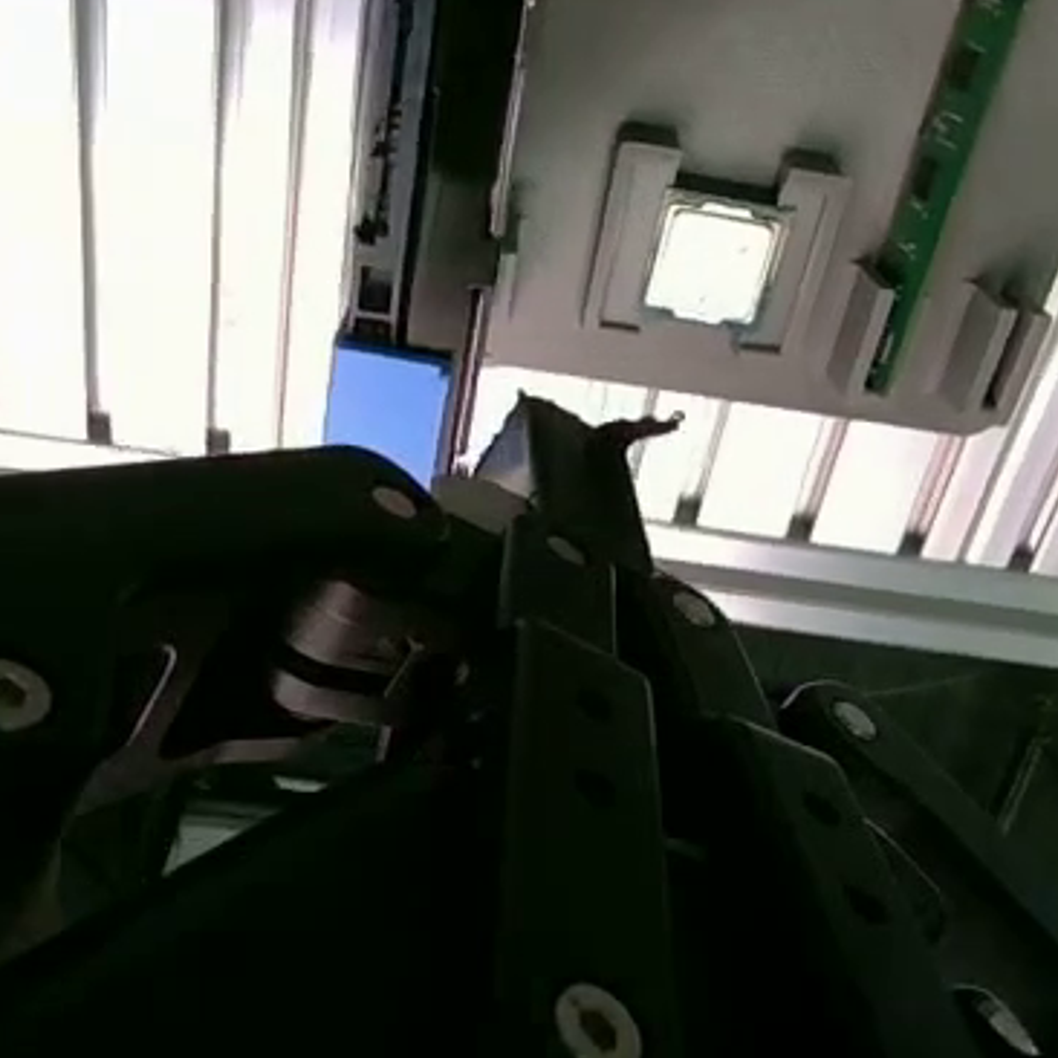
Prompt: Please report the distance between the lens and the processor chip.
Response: ~32.4 cm

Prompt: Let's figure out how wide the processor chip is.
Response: ~3.3 cm

